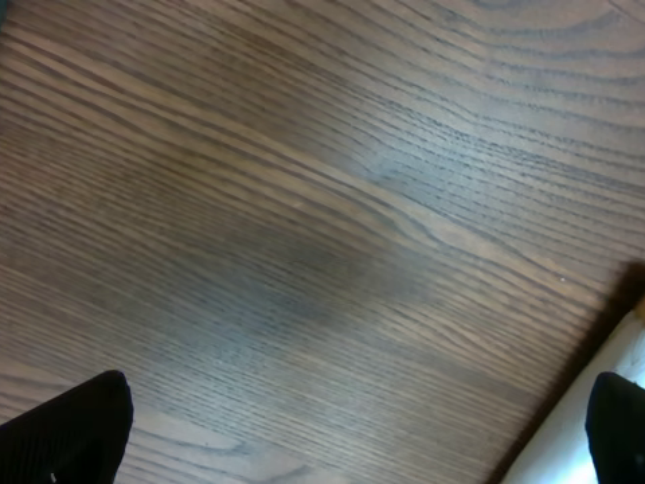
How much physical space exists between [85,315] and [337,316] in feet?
0.434

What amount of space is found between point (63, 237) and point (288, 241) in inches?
4.42

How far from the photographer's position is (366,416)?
24.4cm

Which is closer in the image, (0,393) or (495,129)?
(495,129)

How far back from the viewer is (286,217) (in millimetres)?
221

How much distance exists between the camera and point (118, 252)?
0.747ft

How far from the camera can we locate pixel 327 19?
0.201 m

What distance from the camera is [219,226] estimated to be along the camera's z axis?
22.3cm

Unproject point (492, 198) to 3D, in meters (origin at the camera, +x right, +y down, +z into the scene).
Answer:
(0.086, -0.022, 0.216)

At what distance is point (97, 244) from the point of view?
227mm

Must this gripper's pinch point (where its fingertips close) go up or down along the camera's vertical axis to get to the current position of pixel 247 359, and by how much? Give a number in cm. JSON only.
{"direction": "down", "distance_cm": 3.0}

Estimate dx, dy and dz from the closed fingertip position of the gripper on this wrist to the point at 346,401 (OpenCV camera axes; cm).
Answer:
(0.8, 5.5, 14.8)

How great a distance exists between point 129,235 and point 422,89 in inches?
6.37

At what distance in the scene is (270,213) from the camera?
221 millimetres

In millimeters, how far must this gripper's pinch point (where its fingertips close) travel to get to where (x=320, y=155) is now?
142

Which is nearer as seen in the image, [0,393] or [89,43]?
[89,43]

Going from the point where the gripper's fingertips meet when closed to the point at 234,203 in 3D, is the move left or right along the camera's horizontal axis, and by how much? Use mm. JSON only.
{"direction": "left", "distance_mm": 49}

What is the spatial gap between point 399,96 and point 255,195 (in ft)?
0.279

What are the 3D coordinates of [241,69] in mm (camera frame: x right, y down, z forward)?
(-38, -81, 207)

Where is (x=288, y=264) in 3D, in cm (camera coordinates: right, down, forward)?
(-1.7, 1.1, 22.7)

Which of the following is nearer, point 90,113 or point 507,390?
point 90,113

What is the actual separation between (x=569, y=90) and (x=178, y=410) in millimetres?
264

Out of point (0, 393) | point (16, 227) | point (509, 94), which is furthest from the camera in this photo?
point (0, 393)

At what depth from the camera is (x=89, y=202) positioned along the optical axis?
22.3 cm

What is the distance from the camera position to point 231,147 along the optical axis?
21.5cm

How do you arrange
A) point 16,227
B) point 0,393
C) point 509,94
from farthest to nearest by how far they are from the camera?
point 0,393, point 16,227, point 509,94

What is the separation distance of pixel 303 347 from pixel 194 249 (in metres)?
0.077
